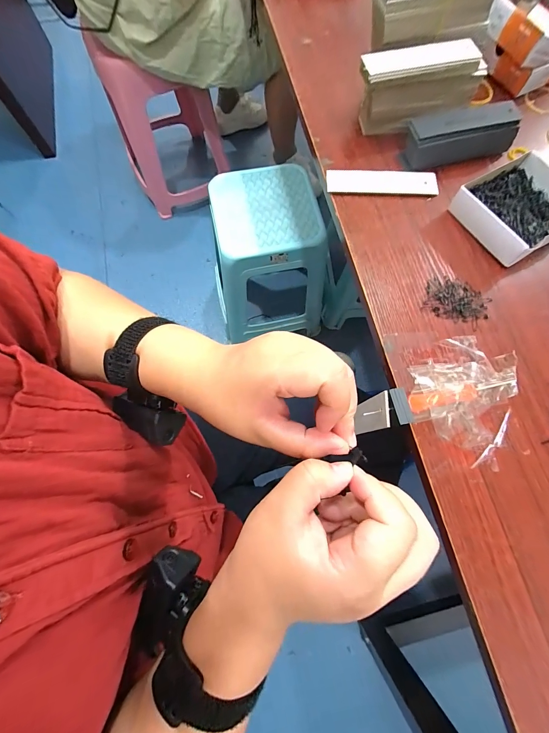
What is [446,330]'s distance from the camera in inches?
11.70

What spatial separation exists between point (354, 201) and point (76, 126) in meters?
1.72

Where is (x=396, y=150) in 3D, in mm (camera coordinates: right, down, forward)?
(152, -269, 372)

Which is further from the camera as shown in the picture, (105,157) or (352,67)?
(105,157)

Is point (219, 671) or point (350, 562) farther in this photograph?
point (219, 671)

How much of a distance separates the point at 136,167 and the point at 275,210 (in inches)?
32.24

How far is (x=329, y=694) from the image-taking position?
1.53m

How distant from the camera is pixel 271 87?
0.97m

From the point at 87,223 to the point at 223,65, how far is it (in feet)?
2.88

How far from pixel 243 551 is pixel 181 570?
8.9cm

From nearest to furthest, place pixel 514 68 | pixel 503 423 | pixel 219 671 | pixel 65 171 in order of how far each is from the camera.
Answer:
pixel 219 671, pixel 503 423, pixel 514 68, pixel 65 171

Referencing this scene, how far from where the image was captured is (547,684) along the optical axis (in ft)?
0.70

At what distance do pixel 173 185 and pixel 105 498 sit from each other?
1.46 metres

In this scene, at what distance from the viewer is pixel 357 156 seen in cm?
36.9

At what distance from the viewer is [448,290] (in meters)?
0.31

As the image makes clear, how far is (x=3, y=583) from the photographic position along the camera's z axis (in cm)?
13.2

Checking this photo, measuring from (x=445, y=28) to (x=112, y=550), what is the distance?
0.58 m

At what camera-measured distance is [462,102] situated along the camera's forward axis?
0.36 m

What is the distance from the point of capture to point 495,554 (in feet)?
0.78

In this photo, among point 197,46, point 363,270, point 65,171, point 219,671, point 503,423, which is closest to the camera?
point 219,671

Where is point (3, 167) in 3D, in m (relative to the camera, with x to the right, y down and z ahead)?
(-1.253, -0.916, 1.375)

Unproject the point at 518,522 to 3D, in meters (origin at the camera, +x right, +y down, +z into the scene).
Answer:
(0.202, 0.129, 0.246)

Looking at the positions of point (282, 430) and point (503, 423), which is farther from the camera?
point (503, 423)
